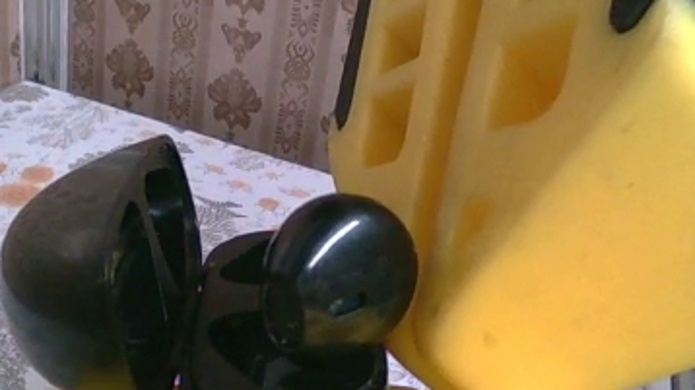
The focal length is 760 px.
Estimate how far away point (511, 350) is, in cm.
6.9
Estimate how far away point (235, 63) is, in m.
0.842
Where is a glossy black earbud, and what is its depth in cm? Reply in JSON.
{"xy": [340, 259], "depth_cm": 6.8}
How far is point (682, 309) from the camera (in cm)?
6.4
